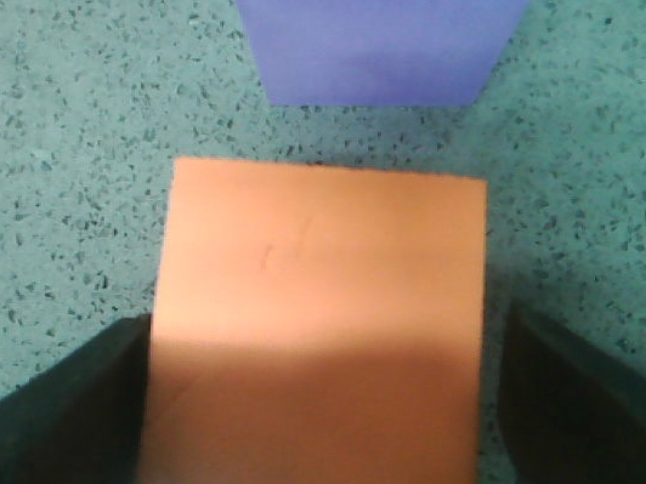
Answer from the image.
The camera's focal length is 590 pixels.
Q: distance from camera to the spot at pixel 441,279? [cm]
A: 11.0 cm
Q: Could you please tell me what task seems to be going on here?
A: The gripper seems to be picking up or placing a block.
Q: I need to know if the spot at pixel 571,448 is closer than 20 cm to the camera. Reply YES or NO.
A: YES
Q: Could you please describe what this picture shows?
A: A close-up view shows an orange block between two dark gripper fingers, with part of a purple object nearby on a speckled greenish-grey surface.
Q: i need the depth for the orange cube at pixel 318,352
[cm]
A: 10.8 cm
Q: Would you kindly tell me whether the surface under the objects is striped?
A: It isn't striped; it's speckled.
